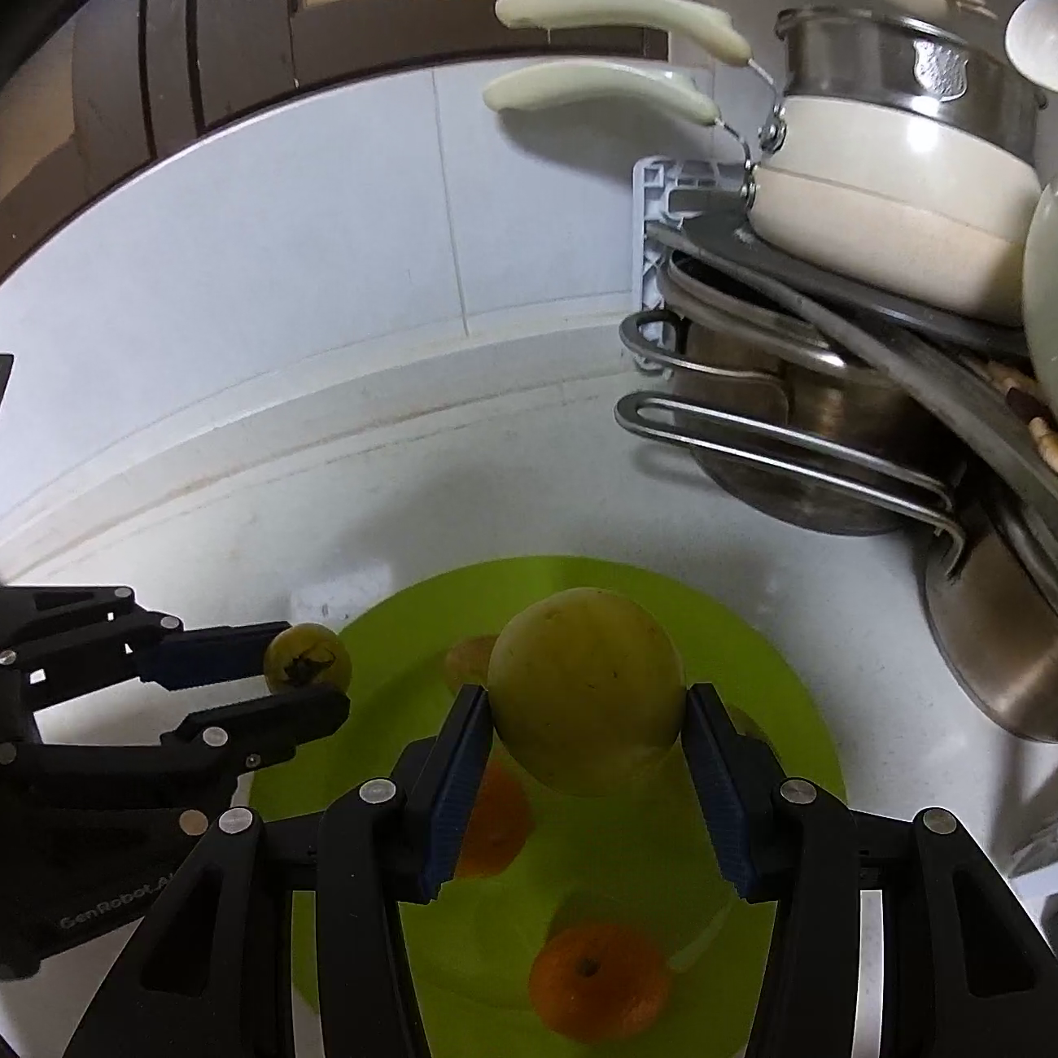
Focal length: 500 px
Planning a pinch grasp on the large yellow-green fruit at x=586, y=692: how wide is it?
Just about 0.045 m.
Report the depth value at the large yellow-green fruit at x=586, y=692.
Depth: 0.103 m.
